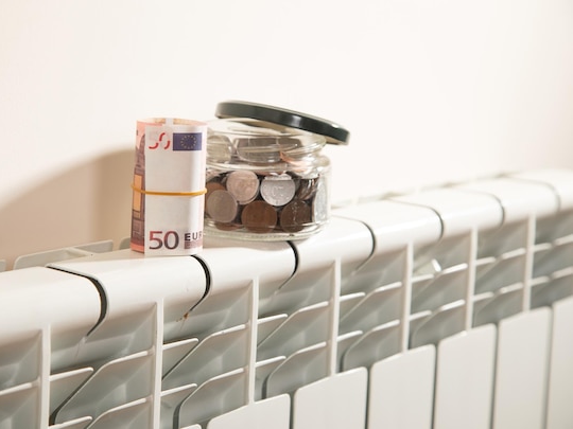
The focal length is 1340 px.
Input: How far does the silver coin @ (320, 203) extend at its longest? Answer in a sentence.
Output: It measures roughly 0.027m.
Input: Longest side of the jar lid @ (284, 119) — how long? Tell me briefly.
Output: Around 0.077m, longest side.
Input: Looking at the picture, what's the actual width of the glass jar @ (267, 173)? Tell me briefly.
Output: Looks like 0.078m.
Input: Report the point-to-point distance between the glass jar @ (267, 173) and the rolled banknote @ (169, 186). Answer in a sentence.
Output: My estimate is 0.067m.
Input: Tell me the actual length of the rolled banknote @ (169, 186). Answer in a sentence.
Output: I'd guess 0.075m.
